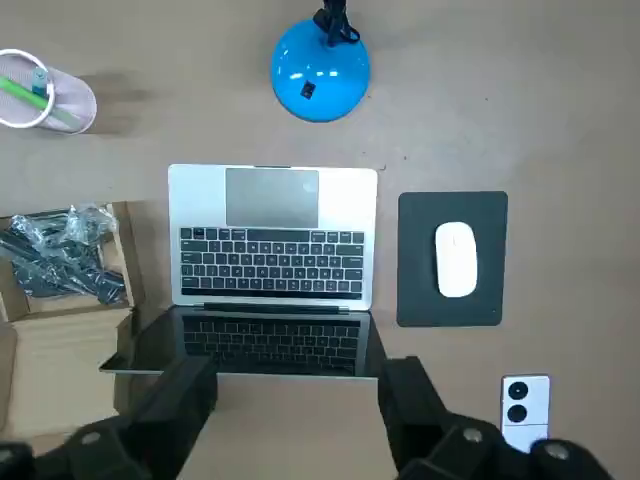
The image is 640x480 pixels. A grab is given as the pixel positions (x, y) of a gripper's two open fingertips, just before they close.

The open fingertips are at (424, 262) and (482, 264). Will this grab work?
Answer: Yes

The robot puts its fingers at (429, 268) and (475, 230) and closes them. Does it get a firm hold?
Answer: Yes

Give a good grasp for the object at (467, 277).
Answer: [[427, 261], [478, 256]]

